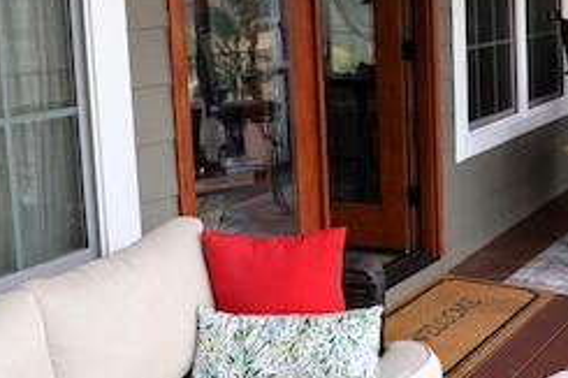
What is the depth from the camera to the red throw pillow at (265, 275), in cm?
239.6
